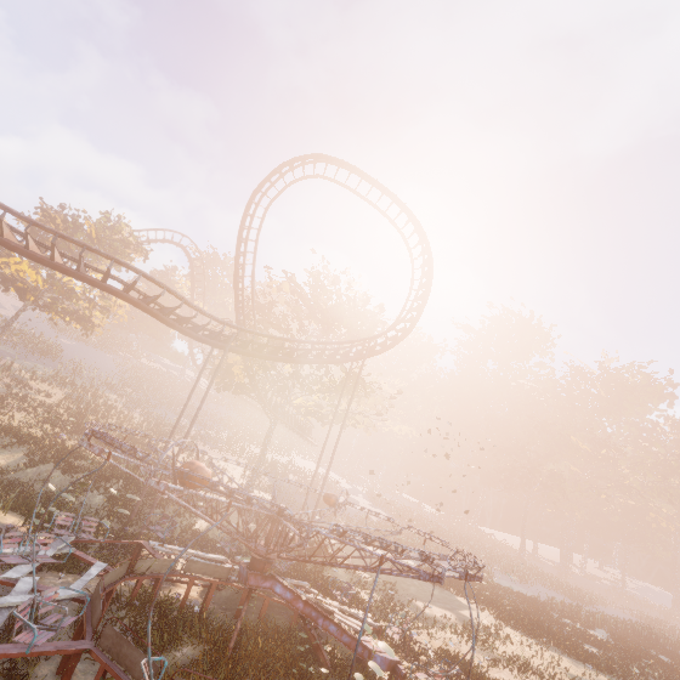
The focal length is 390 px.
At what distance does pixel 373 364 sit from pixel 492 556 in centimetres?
3381

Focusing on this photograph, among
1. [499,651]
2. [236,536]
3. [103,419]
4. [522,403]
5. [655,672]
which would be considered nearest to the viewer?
[236,536]

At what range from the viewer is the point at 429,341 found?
6657 centimetres

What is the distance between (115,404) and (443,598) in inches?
1206

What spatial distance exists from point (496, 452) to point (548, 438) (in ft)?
26.8

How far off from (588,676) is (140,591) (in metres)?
17.9

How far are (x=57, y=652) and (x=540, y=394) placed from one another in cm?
6890

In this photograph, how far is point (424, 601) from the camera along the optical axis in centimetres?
2098

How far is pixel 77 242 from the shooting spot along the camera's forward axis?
1461 cm

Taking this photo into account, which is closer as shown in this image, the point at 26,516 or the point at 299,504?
the point at 26,516

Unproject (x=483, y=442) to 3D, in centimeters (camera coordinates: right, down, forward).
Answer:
(2335, 1662, 6316)

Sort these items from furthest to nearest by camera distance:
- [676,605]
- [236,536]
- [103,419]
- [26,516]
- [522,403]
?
[676,605], [522,403], [103,419], [26,516], [236,536]

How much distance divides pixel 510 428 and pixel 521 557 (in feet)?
57.2

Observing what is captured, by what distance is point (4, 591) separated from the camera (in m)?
9.53

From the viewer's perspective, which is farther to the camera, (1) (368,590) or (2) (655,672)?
(2) (655,672)

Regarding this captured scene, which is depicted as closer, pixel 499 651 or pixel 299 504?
pixel 499 651

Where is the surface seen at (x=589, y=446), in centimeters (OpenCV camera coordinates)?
(3825, 1627, 5956)

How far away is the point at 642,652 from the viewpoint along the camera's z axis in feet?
83.1

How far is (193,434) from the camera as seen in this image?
40539 millimetres

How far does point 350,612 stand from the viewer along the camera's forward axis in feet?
44.6

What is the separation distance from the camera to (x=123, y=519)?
17.7 m

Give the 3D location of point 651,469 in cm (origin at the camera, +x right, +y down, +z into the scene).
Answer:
(4682, 1942, 5843)

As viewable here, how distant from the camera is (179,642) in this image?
9511 millimetres
